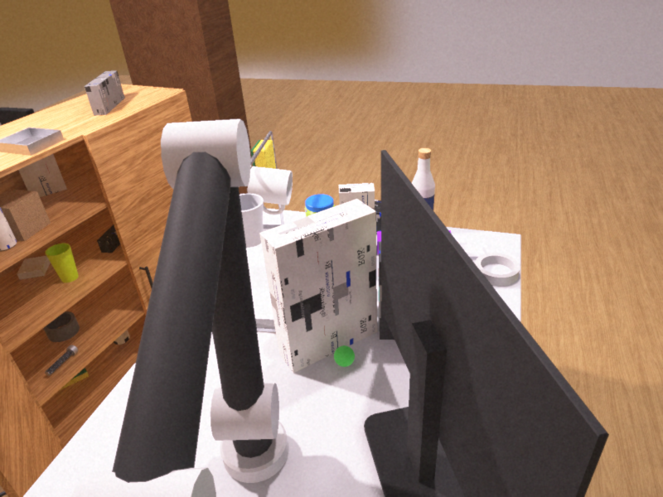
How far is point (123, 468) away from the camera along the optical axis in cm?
37.6

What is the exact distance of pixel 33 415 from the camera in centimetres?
131.5

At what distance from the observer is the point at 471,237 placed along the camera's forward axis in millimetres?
1311

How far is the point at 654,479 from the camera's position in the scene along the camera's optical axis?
1.55 meters

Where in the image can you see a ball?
(344,356)

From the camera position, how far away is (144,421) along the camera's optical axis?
393 millimetres

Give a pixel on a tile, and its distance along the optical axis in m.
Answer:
[473,250], 1.242 m

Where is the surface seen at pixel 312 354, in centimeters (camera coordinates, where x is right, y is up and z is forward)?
(-3.6, -20.5, 95.9)

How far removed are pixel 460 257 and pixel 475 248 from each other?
765 mm

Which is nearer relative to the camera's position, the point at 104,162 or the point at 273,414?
the point at 273,414

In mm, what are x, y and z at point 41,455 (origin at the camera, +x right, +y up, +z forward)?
(-726, -520, 1250)

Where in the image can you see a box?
(322, 282)

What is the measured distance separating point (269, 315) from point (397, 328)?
36.2cm

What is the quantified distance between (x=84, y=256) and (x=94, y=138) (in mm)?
437

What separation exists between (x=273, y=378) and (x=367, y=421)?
0.20 m

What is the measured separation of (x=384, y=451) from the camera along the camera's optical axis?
2.603 ft

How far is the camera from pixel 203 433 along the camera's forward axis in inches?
33.57

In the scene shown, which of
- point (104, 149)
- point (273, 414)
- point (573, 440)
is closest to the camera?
point (573, 440)

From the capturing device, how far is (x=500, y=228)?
9.242 ft

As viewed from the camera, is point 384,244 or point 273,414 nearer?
point 273,414
